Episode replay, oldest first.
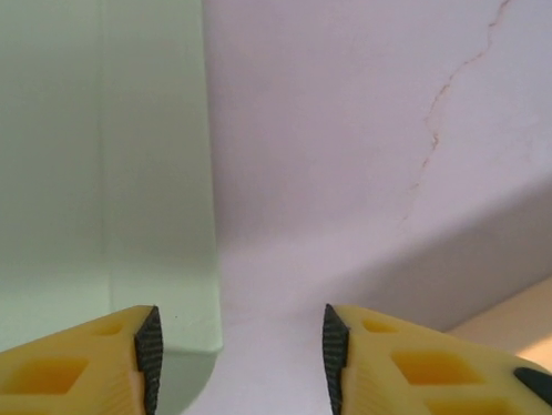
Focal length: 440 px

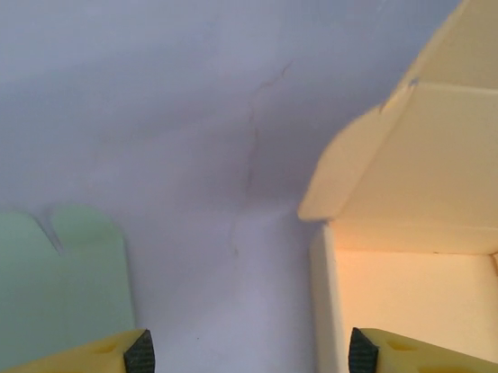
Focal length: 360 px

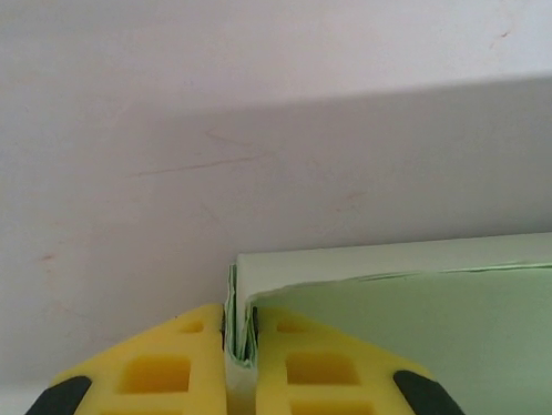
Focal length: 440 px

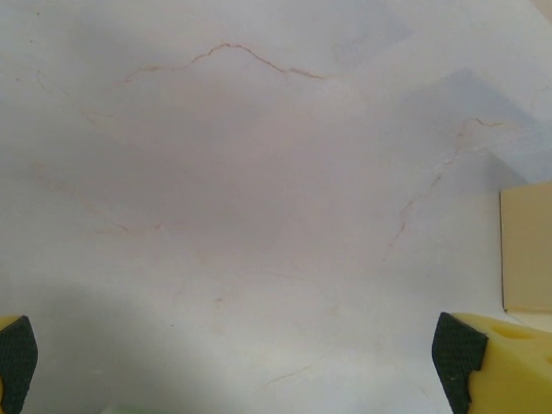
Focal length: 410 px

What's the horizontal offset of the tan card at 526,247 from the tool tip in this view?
Right by 22.6 cm

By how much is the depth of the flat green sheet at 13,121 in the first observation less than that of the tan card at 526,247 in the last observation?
14.7 cm

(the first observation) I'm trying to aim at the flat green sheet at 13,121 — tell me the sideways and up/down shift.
Left by 8.3 cm, up by 1.8 cm

